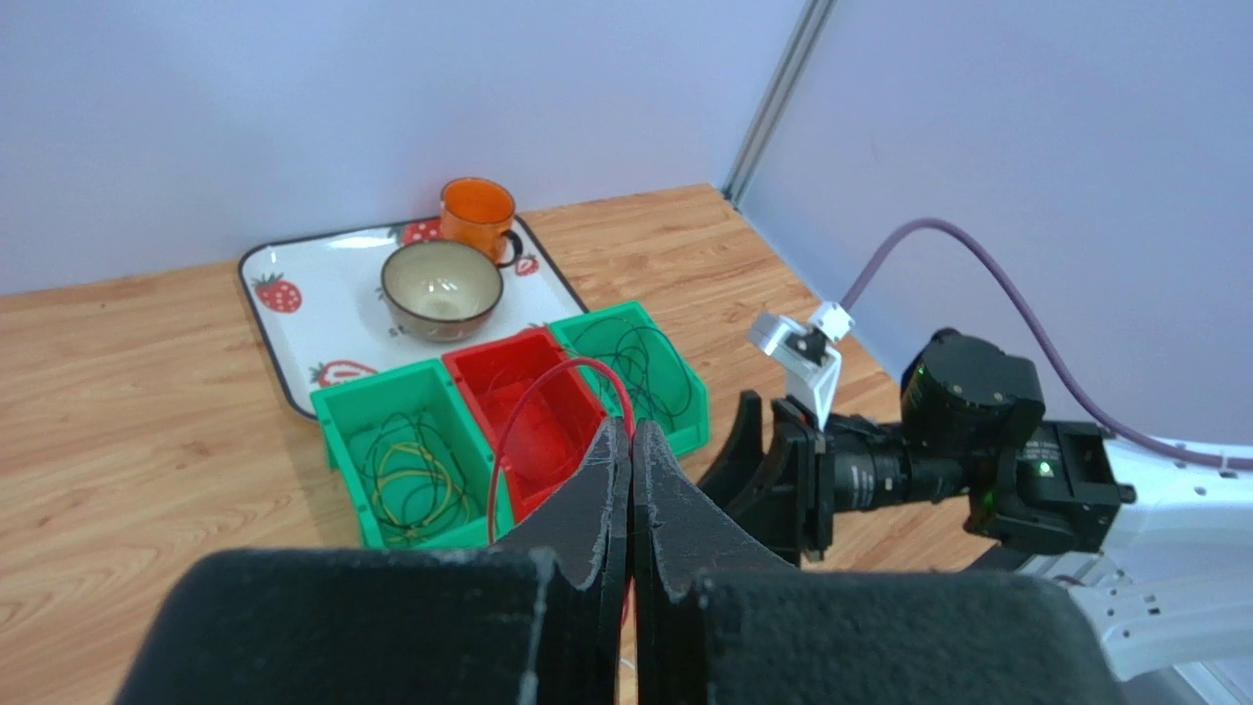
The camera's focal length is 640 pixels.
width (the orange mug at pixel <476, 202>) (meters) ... 0.104
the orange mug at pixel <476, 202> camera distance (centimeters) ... 79.4
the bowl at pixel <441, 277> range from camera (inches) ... 29.3
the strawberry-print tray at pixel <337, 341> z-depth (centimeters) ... 68.7
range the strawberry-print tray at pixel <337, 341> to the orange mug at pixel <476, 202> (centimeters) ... 24.1
